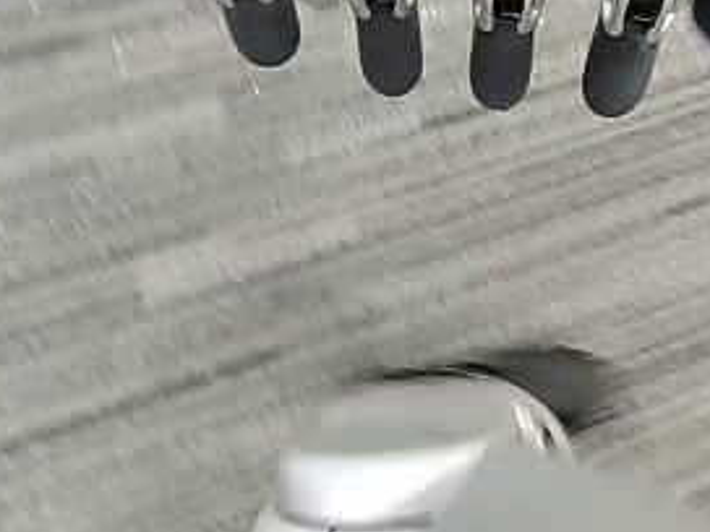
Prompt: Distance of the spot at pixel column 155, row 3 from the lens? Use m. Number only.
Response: 0.658

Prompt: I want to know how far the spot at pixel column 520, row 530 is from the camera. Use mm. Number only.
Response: 173

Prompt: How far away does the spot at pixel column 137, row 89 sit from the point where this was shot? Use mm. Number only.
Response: 641

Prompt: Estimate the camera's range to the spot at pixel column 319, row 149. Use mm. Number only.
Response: 643

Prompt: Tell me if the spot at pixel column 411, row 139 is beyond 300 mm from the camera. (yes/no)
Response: yes

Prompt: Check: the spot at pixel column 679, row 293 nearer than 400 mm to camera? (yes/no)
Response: no

